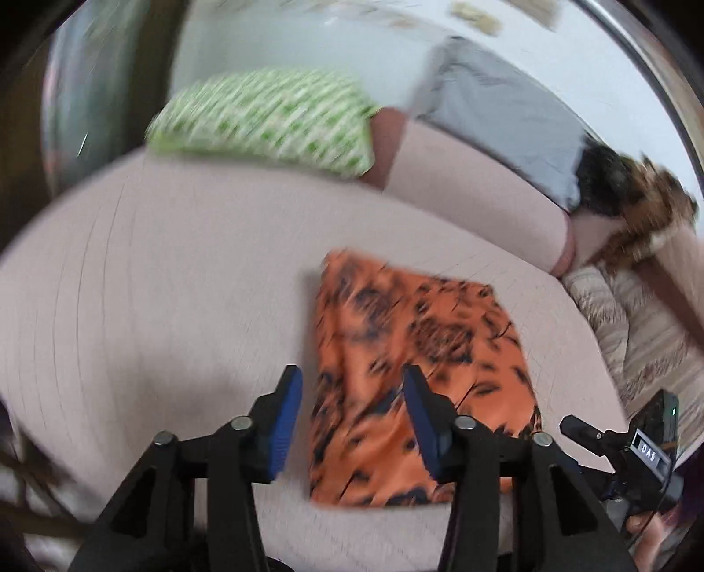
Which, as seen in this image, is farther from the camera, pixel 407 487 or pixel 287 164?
pixel 287 164

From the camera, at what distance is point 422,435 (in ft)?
0.273

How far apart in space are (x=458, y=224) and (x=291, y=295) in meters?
0.571

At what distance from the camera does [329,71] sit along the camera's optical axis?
54.1 centimetres

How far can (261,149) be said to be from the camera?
1.506 feet

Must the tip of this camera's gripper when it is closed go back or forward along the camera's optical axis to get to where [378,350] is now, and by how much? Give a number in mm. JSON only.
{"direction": "forward", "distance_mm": 90}

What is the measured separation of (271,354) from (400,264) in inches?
9.91

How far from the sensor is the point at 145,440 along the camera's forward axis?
14.2 cm

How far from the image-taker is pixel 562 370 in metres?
0.378

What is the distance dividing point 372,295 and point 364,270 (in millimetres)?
35

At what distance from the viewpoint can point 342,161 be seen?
51.3cm

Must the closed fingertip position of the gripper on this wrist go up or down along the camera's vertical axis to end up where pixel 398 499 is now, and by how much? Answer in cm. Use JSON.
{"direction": "down", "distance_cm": 9.7}

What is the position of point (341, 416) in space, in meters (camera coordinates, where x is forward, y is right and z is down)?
(0.175, -0.006, 0.080)

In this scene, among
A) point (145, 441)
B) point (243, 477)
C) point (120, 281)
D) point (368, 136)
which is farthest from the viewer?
point (368, 136)

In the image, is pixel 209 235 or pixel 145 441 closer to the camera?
pixel 145 441

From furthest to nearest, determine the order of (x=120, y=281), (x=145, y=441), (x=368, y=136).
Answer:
(x=368, y=136)
(x=120, y=281)
(x=145, y=441)

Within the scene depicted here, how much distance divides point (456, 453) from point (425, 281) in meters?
0.260

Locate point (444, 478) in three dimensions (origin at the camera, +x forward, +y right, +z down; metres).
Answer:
(0.065, 0.028, 0.053)

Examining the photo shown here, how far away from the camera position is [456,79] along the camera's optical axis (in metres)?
0.552

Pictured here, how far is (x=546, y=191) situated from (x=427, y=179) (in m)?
0.472

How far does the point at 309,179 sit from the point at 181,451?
561 mm

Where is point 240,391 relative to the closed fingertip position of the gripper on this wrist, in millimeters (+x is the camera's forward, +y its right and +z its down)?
(72, -92, 40)

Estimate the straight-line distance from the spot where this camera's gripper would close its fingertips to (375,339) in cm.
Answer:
10.0

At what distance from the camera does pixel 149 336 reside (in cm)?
20.0

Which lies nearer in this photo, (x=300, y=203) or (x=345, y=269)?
(x=345, y=269)

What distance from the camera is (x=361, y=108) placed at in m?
0.535

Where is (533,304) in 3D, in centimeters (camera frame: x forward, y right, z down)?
(50.7, 41.2, 0.8)
